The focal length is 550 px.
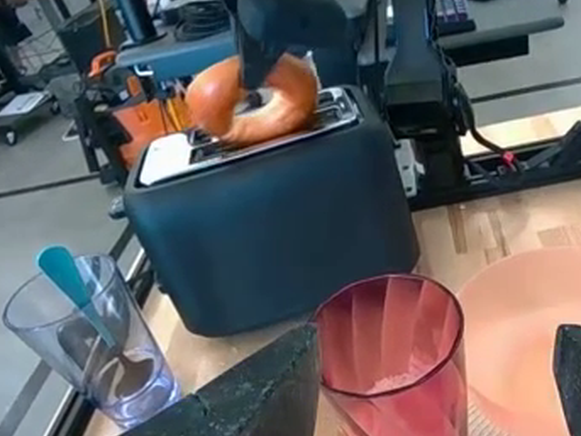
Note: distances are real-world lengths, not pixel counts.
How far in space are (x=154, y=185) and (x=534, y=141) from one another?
1.456ft

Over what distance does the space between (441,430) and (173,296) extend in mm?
319

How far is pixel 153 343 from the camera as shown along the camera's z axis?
0.496 metres

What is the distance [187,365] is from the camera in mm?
549

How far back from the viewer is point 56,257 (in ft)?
1.268

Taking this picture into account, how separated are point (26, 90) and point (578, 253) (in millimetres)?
4588

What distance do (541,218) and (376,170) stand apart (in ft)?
0.705

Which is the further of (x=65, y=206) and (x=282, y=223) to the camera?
(x=65, y=206)

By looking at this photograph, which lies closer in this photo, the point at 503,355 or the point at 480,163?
the point at 503,355

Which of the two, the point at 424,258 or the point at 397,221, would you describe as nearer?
the point at 397,221

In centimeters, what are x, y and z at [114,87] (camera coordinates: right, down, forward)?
(-78.0, -58.8, 271.1)

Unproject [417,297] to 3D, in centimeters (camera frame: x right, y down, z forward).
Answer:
(7.4, 4.7, 31.3)

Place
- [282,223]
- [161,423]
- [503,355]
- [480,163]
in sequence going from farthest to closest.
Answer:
[480,163], [282,223], [503,355], [161,423]

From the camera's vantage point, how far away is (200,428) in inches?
2.61

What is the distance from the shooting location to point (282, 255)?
1.650ft

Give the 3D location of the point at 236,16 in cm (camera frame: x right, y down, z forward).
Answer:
(-3.7, -14.7, 42.4)

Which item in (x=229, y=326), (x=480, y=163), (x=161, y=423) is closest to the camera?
(x=161, y=423)

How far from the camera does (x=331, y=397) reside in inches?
10.66

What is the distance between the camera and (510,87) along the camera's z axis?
2706 mm

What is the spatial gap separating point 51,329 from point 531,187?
49.6cm

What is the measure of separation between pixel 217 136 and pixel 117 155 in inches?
92.80

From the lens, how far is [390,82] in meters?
0.570

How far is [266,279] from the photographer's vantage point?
0.514 m
